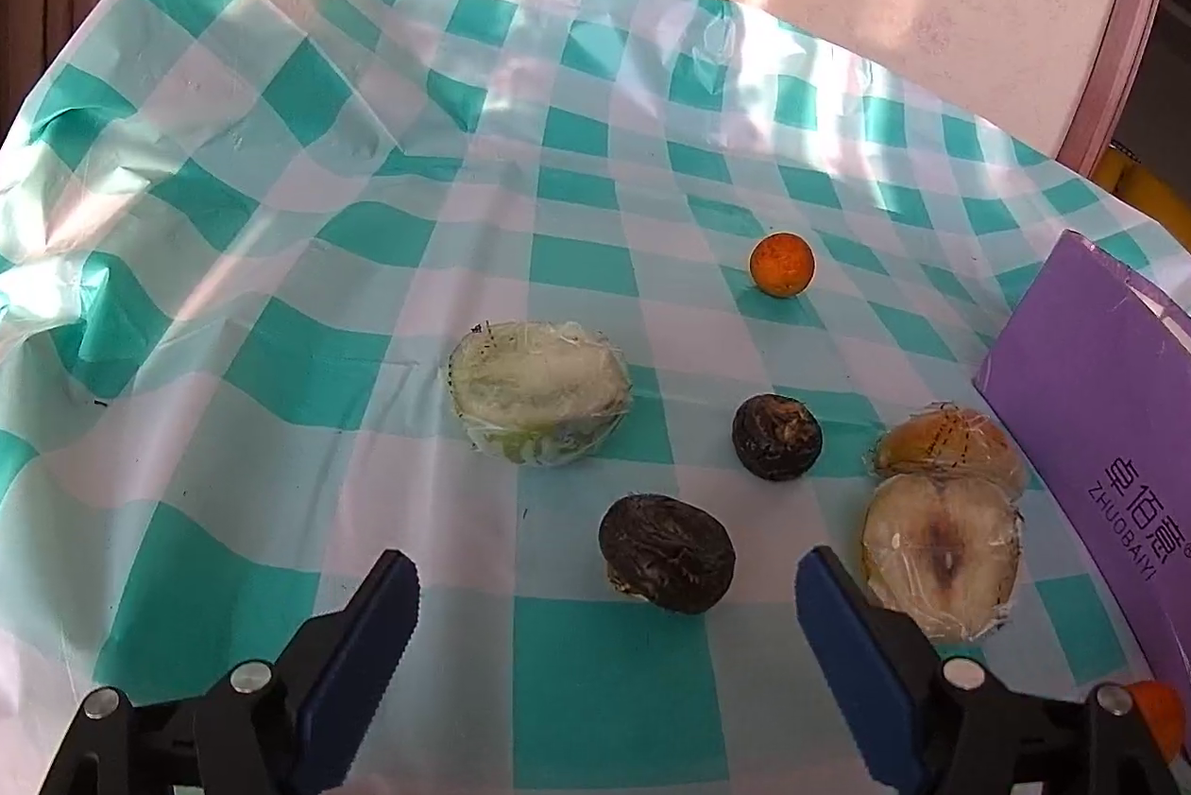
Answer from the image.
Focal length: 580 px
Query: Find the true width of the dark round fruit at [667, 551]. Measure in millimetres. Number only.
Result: 38
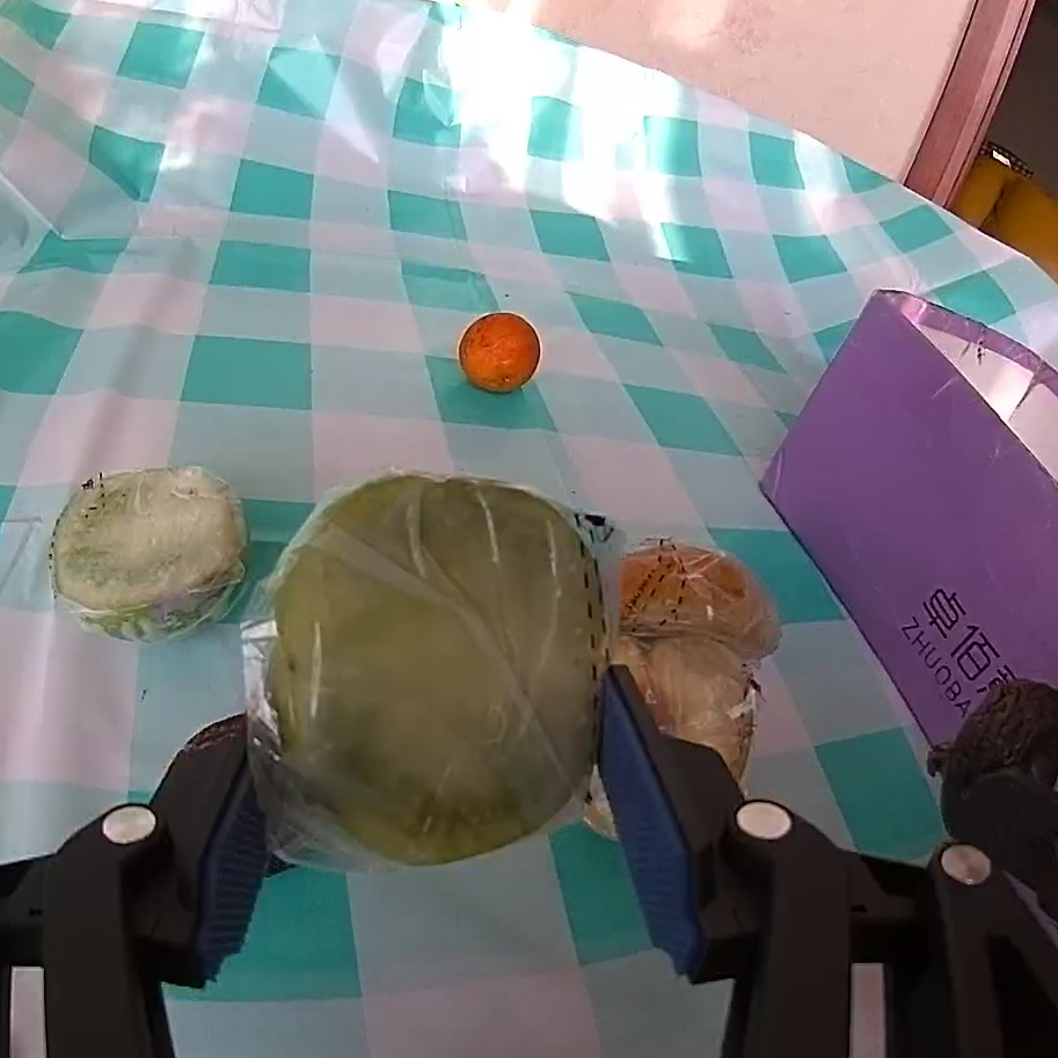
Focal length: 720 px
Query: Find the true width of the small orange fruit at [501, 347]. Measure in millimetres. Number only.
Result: 38
